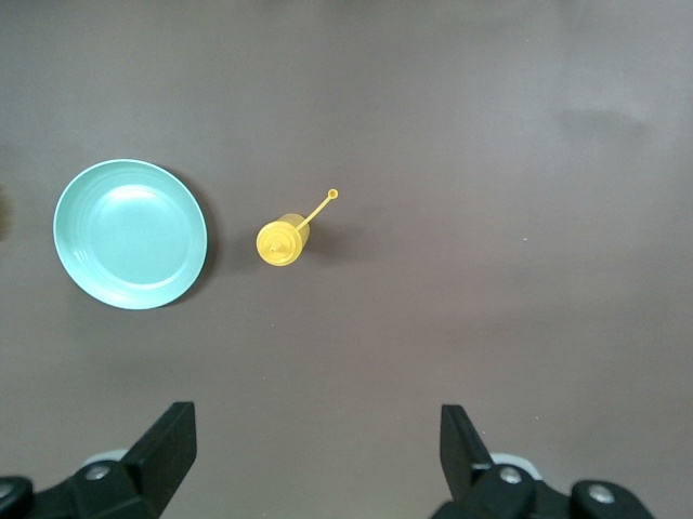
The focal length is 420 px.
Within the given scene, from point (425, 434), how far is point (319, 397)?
17.3cm

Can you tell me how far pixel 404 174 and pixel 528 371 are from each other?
1.156 ft

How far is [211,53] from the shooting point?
1.762 feet

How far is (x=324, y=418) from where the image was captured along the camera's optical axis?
632 mm

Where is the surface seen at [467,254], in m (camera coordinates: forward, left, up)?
(0.595, -0.168, 0.010)

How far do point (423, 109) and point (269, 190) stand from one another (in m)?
0.235

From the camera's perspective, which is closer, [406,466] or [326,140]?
[326,140]

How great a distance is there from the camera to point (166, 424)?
13.0 centimetres

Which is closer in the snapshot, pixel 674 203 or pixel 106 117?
pixel 106 117

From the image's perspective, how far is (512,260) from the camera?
600mm

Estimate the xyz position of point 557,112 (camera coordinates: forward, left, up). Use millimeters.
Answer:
(567, -283, 203)

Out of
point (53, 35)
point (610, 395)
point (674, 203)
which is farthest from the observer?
point (610, 395)

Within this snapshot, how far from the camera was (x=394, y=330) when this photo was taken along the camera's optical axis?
24.05 inches

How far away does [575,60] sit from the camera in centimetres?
55.6

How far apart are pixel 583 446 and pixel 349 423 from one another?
37.5 cm

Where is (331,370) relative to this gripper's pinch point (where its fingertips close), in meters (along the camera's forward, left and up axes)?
(0.455, 0.015, -0.101)

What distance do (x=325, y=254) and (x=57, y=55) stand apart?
427 millimetres

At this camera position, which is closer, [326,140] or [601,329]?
[326,140]

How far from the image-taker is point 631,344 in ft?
2.071

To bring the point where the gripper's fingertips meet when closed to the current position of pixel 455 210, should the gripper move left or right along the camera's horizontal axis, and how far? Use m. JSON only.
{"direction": "right", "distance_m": 0.158}

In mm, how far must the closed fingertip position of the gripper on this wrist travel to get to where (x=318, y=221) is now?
432

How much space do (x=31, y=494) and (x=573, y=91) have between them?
66.5cm

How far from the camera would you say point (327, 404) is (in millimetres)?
628

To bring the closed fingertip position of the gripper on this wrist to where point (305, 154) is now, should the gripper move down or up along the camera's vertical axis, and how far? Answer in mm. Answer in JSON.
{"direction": "up", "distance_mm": 204}

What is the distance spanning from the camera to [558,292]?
0.612m

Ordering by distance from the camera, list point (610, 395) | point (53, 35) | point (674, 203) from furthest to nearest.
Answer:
point (610, 395), point (674, 203), point (53, 35)

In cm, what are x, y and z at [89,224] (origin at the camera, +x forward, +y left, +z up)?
(55.9, 34.9, 5.0)
